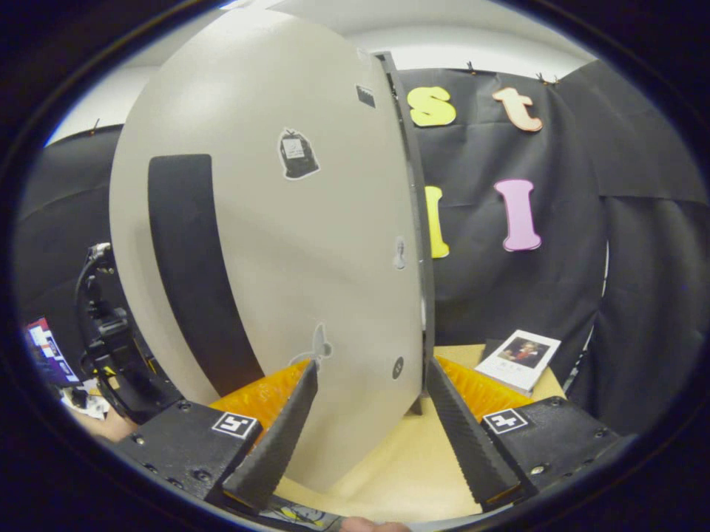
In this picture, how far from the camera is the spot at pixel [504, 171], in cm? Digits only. 67.0
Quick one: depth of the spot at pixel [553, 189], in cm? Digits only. 61.1
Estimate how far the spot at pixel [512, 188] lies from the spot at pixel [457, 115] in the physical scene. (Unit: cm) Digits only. 37.8
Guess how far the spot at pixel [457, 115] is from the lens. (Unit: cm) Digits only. 66.8
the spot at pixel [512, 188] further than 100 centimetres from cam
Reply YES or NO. NO
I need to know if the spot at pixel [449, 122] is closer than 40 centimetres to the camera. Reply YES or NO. NO
